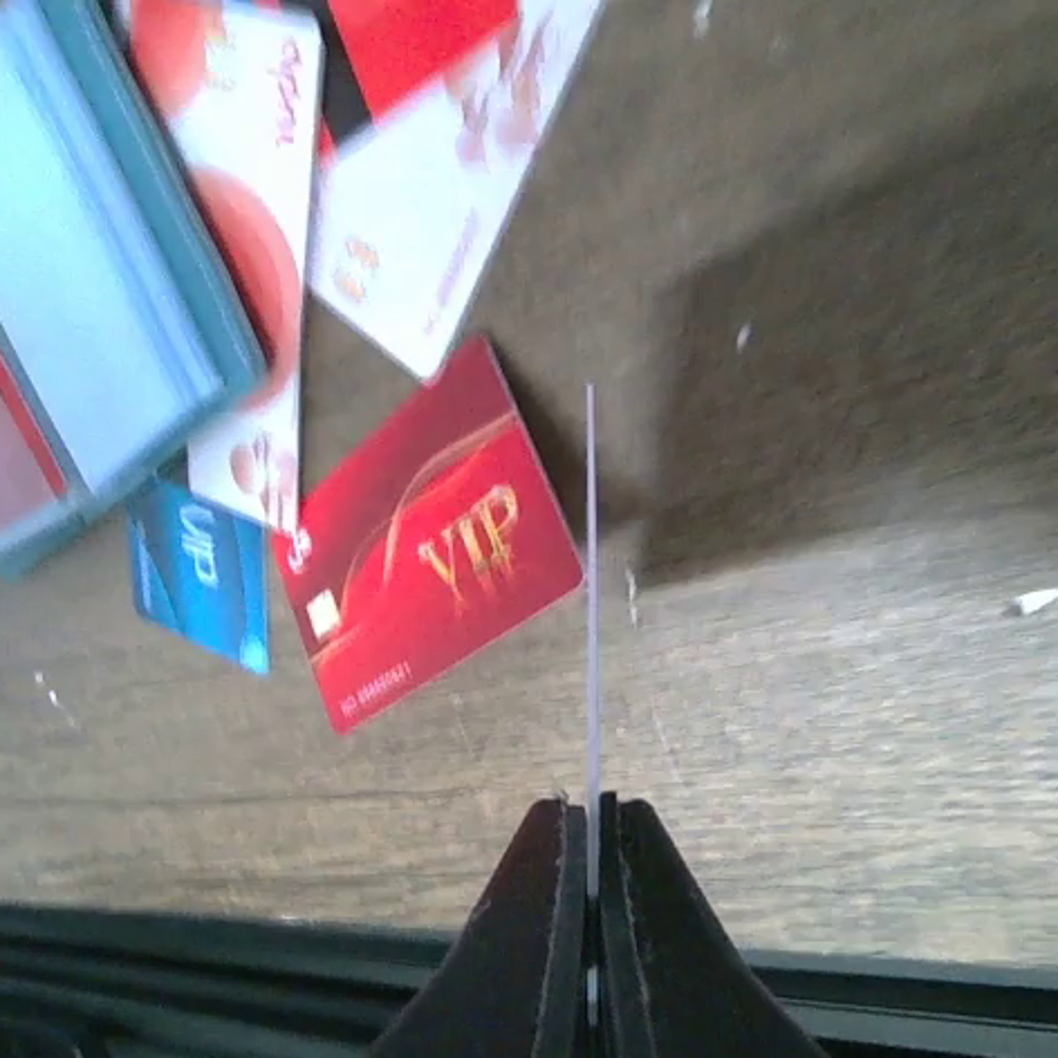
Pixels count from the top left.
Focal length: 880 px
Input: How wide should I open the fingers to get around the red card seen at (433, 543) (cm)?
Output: 5.2 centimetres
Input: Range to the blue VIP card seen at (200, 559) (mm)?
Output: 233 millimetres
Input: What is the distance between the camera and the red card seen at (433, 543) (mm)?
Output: 186 millimetres
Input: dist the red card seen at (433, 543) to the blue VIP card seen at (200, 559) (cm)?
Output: 8.5 centimetres
